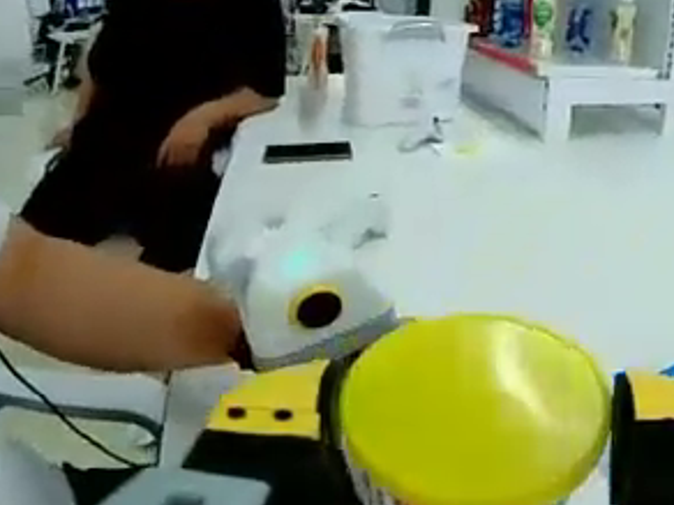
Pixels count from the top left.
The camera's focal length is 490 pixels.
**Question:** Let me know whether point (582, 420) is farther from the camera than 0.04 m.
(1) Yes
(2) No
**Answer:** (1)

